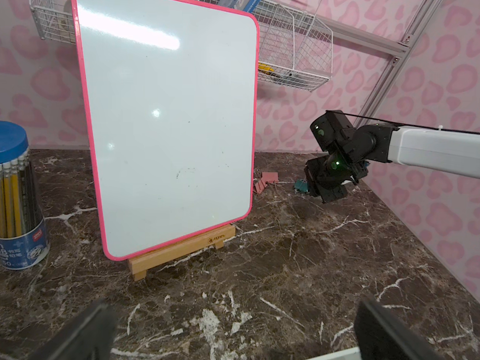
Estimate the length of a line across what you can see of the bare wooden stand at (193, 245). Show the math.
Real span ~ 18.6 cm
Opposite edges: (130, 271), (235, 229)
Span in the image = sqrt((235 - 130)**2 + (271 - 229)**2) = 113 px
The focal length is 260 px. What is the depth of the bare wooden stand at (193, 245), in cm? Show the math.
Depth = focal length * real span / span in the image = 260 * 18.6 / 113 = 42.8 cm
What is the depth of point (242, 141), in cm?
47.2
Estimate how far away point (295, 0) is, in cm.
60.6
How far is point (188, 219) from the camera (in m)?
0.439
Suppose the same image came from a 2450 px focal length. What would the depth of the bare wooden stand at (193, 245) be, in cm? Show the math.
Depth = focal length * real span / span in the image = 2450 * 18.6 / 113 = 403.3 cm
